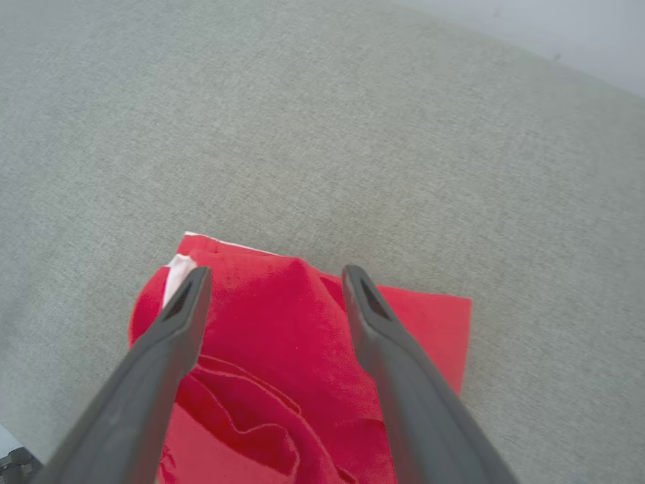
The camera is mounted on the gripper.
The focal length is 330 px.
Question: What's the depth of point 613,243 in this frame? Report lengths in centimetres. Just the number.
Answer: 22.5

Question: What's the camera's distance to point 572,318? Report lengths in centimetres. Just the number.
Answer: 20.8

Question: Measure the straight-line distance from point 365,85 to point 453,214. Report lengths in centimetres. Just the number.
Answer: 12.0

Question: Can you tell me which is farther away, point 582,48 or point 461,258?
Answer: point 582,48

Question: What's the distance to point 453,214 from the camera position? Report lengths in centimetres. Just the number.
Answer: 22.5

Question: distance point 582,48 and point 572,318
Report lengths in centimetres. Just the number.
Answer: 36.2

